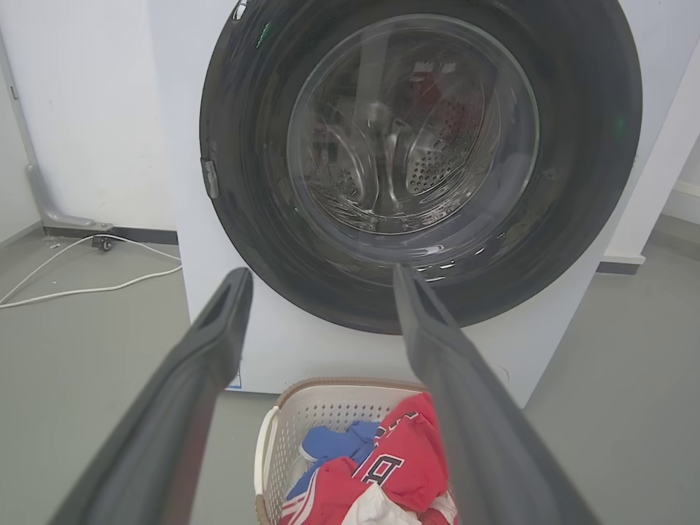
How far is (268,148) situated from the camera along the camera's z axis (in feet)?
1.39

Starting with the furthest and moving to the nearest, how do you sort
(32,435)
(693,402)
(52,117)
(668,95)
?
(52,117) > (693,402) > (32,435) > (668,95)

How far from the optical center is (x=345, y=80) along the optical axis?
1.382 feet

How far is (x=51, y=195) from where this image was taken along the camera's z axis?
1072 millimetres

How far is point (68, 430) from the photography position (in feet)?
1.96

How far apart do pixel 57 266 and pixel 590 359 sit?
1474 millimetres

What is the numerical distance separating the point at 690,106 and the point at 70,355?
169.6cm

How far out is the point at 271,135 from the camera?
417 millimetres

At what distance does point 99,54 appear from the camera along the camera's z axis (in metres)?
0.88

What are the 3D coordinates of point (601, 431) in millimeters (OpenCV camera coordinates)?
(486, 328, 694)

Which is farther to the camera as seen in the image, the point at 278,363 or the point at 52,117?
the point at 52,117

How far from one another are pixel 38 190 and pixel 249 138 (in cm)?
106.1

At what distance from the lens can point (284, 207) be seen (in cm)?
46.0

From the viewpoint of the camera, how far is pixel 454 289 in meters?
0.49

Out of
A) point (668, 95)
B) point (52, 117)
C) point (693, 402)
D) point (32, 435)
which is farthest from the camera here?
point (52, 117)

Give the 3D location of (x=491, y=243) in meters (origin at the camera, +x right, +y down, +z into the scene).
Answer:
(0.188, -0.026, 0.483)

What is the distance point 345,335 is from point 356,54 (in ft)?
1.32

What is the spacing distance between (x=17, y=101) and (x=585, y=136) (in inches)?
53.17

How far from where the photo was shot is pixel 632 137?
0.38 m

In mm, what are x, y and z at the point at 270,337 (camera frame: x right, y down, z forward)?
(-133, 126, 592)

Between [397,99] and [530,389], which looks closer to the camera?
[397,99]

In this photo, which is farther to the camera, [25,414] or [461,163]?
[25,414]

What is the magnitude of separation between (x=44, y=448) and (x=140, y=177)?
760 millimetres
